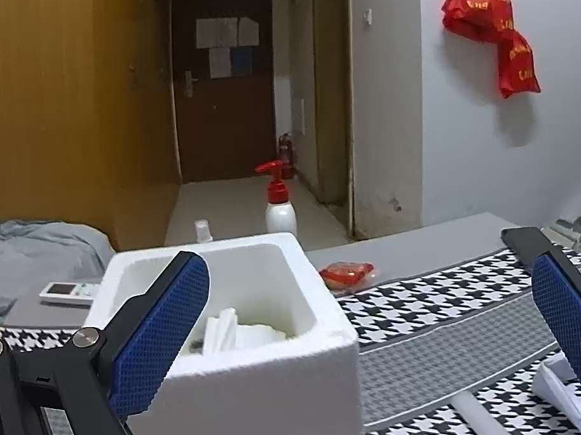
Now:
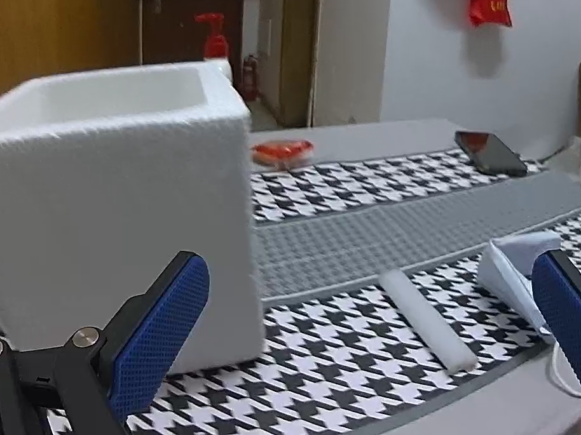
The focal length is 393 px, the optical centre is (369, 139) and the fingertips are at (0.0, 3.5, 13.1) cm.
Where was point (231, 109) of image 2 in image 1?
[341, 332]
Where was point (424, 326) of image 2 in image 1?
out of view
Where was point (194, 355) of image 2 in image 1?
out of view
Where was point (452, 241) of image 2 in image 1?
[509, 354]
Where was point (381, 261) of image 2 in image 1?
[450, 381]
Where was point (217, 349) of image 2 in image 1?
out of view
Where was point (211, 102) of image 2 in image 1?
[320, 320]
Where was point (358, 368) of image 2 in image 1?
out of view
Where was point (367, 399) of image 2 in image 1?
out of view
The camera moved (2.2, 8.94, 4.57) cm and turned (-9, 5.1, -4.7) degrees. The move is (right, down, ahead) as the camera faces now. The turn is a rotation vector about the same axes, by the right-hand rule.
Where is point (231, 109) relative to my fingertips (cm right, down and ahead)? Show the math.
Same point in image 1: (341, 332)
Lens distortion: too large to triangulate
Estimated depth ≈ 17.0 cm
Right of the camera ≈ -6.3 cm
Down from the camera ≈ -1.4 cm
Offset = (right, down, depth) - fingertips = (-6.3, -1.4, 17.0) - (0.0, 3.5, 13.1) = (-6.3, -4.9, 3.9) cm
Between the fingers? no
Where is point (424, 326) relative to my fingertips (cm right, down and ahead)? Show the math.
Same point in image 1: out of view, so can't triangulate
Estimated depth ≈ 25.3 cm
Right of the camera ≈ 3.9 cm
Down from the camera ≈ 13.2 cm
Offset = (right, down, depth) - fingertips = (3.9, 13.2, 25.3) - (0.0, 3.5, 13.1) = (3.9, 9.7, 12.2) cm
Between the fingers? no
